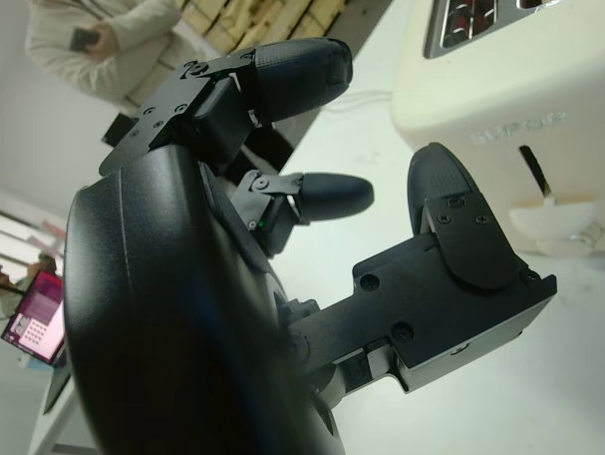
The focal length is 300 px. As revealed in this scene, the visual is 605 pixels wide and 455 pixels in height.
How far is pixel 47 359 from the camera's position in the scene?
1.049 meters

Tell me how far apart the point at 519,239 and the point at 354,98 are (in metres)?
0.384

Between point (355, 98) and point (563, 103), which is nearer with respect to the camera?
point (563, 103)

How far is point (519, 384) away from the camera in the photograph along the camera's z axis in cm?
20.3

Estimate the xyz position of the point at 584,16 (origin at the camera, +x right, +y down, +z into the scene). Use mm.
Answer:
(111, -83, 112)

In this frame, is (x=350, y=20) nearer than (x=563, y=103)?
No

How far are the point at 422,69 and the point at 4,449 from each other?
2.041 meters

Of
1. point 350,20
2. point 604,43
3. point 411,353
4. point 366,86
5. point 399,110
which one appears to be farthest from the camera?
point 350,20

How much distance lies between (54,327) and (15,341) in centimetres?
13.2

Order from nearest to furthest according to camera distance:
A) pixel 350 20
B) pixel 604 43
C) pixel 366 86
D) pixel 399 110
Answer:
pixel 604 43, pixel 399 110, pixel 366 86, pixel 350 20

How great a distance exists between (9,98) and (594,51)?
3.171 meters

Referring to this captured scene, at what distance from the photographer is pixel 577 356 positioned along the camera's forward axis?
0.190 m

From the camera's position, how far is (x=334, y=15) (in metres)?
2.171

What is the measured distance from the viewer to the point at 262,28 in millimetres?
2099

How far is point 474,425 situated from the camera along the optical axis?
0.689 feet

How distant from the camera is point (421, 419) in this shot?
0.769 ft

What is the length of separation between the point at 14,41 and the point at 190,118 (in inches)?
120.49

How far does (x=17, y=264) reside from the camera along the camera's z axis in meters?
2.324

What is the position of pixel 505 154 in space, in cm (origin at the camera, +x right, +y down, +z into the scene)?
(9.9, -3.6, 14.6)

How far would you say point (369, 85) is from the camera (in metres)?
0.499

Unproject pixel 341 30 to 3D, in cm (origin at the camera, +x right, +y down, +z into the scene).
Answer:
(28.1, -142.7, 213.5)

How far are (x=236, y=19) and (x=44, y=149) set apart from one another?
1.781m

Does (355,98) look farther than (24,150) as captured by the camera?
No
